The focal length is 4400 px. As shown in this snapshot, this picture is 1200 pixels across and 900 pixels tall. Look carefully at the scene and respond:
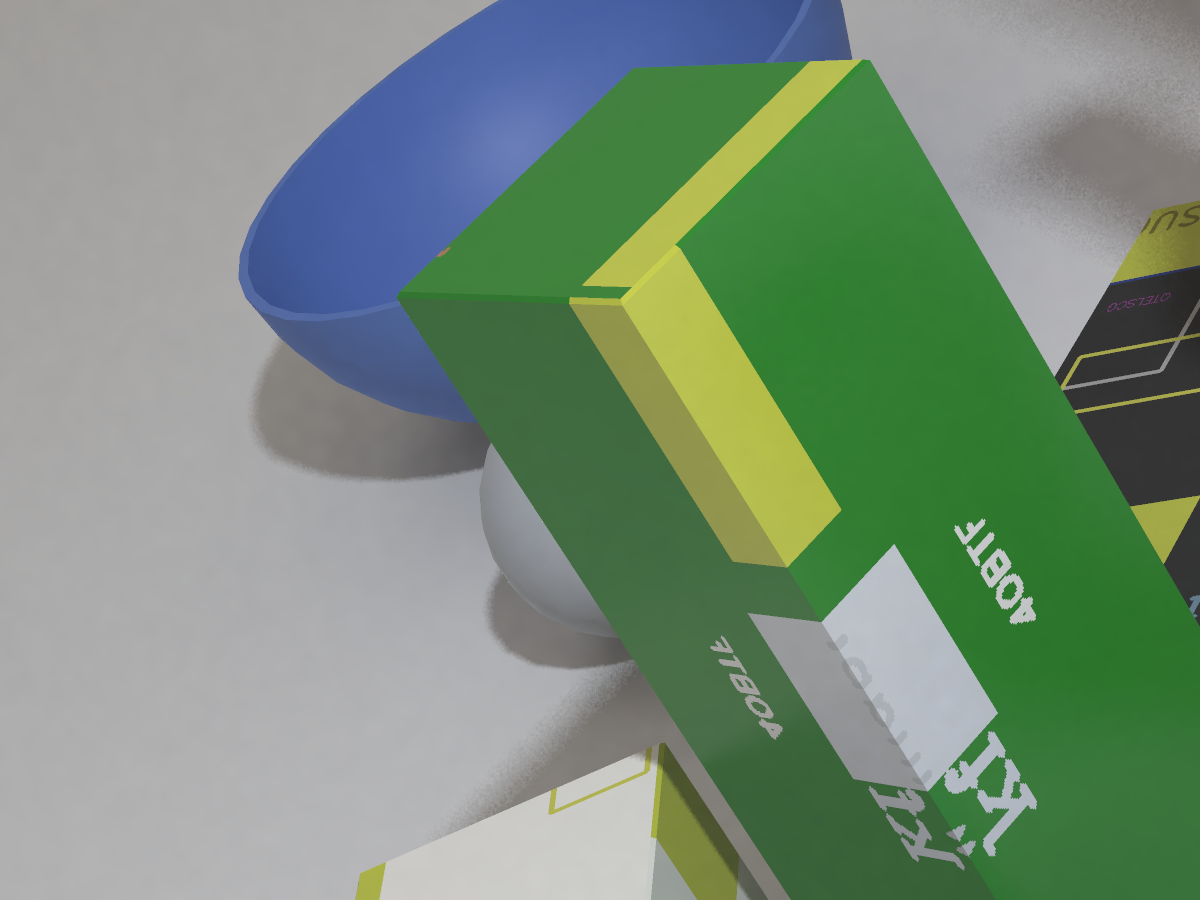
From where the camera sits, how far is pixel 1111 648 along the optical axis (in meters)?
0.80

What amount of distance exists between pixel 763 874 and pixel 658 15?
1.217ft

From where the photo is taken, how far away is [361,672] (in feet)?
3.70

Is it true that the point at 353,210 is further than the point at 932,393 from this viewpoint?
Yes

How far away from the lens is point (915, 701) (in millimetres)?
772

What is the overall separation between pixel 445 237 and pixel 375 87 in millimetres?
47

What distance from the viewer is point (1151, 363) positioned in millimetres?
1006

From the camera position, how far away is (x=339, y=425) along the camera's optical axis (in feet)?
4.14

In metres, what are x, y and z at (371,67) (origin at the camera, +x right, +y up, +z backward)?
(-0.078, 0.130, -1.494)

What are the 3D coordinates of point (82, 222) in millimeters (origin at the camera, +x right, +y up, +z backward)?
(-179, 79, -1520)

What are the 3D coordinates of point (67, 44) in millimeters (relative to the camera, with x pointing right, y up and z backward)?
(-205, 156, -1696)

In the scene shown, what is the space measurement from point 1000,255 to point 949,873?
36.3 centimetres

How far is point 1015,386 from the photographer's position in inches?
30.82

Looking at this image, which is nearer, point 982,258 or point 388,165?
point 982,258

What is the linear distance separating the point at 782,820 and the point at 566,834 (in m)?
0.05

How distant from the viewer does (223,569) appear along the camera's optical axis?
1223 mm

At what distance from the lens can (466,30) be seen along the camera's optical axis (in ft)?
4.13

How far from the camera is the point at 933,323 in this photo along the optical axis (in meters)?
0.77

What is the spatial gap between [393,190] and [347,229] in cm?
2.1

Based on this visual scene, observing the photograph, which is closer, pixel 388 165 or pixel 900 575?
pixel 900 575

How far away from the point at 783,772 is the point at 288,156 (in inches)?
27.14
